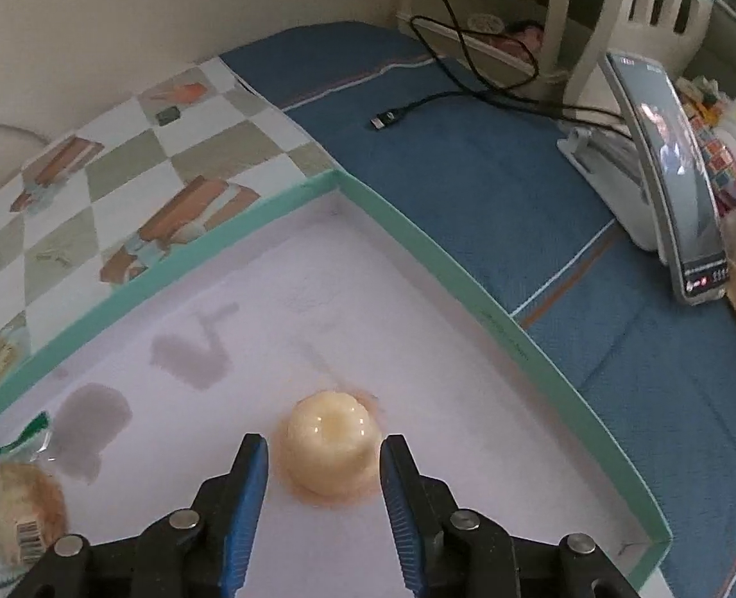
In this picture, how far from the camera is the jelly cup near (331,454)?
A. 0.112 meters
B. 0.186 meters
A.

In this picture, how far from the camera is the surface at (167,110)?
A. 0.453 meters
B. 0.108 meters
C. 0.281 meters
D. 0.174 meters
C.

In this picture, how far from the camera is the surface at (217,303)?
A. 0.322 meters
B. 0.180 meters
B.

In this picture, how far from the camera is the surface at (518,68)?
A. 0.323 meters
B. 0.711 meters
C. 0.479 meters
A.

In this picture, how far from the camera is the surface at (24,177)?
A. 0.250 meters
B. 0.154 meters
A.

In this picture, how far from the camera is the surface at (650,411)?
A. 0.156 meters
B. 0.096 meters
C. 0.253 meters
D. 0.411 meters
A.

